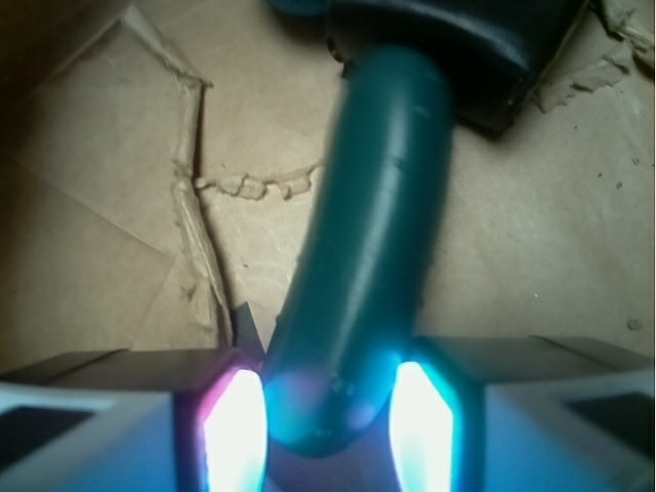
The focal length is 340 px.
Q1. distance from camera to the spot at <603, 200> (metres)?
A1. Relative to the camera, the spot at <603, 200> sits at a depth of 0.06 m.

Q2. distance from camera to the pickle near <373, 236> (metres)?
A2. Relative to the camera, the pickle near <373, 236> sits at a depth of 0.06 m.

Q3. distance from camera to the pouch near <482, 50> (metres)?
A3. Relative to the camera, the pouch near <482, 50> sits at a depth of 0.05 m.

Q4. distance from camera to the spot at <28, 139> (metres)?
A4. Relative to the camera, the spot at <28, 139> sits at a depth of 0.11 m.

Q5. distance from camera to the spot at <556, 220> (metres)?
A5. Relative to the camera, the spot at <556, 220> sits at a depth of 0.07 m.

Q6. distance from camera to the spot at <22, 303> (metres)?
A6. Relative to the camera, the spot at <22, 303> sits at a depth of 0.10 m.

